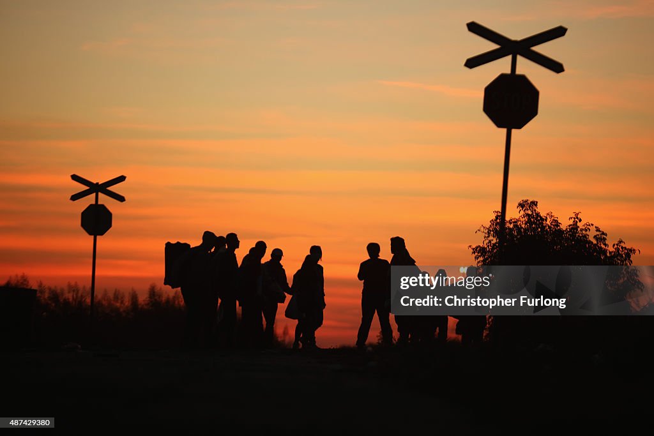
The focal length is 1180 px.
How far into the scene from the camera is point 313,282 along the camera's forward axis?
2280 cm

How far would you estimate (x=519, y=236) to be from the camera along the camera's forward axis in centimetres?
6844

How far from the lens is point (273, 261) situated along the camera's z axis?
23172 millimetres

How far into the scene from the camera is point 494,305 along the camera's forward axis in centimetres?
1728

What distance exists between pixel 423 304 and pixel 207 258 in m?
3.95

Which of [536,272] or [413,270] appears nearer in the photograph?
[413,270]

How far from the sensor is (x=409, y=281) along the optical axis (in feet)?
69.8

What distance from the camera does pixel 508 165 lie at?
16703 mm

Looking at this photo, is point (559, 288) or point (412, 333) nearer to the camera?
point (412, 333)

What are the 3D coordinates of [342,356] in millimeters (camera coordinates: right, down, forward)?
(239, 2204, 18828)

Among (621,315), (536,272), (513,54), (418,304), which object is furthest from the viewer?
(536,272)

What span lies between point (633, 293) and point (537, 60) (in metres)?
56.6

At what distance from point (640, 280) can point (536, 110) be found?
57.8m

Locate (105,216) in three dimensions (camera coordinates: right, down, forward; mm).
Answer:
(-5497, -32, 29406)

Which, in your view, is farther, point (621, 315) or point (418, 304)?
point (621, 315)

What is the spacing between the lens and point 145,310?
3362 cm

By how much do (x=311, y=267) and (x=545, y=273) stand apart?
105 ft

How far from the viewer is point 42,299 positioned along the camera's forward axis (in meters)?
32.3

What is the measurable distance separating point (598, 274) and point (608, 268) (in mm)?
3978

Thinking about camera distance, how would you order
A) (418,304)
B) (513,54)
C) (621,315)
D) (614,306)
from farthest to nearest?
(614,306) > (621,315) > (418,304) > (513,54)

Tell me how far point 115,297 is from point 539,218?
136 ft

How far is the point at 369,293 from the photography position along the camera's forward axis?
21688mm

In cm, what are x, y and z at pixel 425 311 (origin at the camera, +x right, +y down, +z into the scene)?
(178, 170, 2150)
